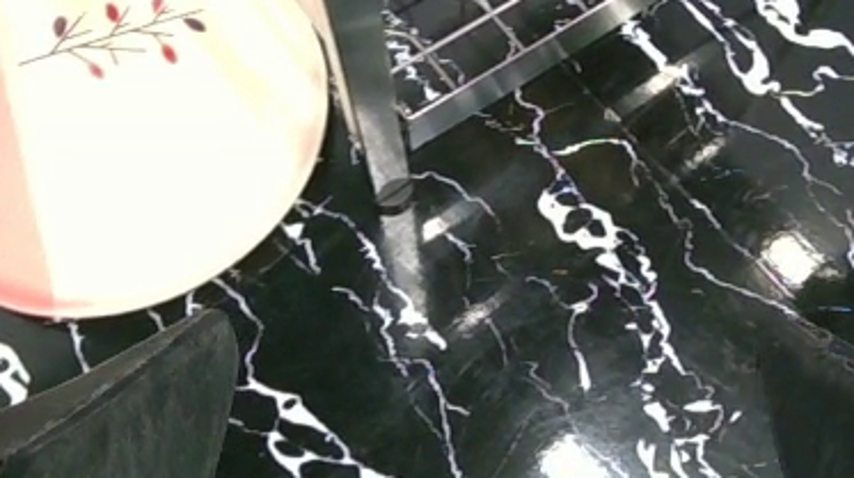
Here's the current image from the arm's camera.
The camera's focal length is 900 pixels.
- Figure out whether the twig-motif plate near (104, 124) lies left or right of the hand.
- Left.
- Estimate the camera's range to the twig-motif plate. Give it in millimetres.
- Approximately 433 millimeters.
